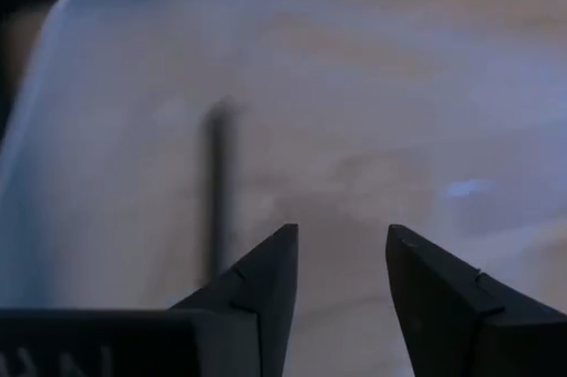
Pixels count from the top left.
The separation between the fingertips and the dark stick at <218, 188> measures 7.5 cm.
